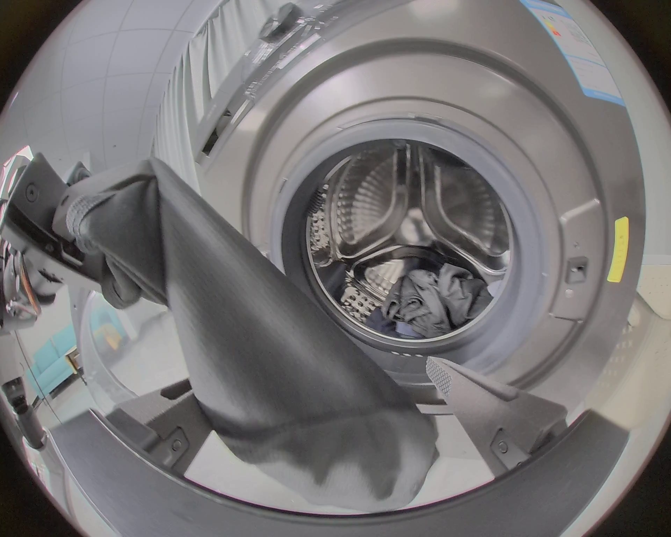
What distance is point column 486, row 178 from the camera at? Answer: 10.2 centimeters
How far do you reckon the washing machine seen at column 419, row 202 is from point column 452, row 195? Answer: 7.6 centimeters
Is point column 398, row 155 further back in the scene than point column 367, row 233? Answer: No
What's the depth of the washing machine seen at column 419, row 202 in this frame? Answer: 37.9 centimeters
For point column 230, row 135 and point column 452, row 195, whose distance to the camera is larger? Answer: Point column 452, row 195
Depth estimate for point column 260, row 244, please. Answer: 28.8 centimeters
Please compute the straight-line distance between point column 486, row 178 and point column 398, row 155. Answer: 34.1 centimeters
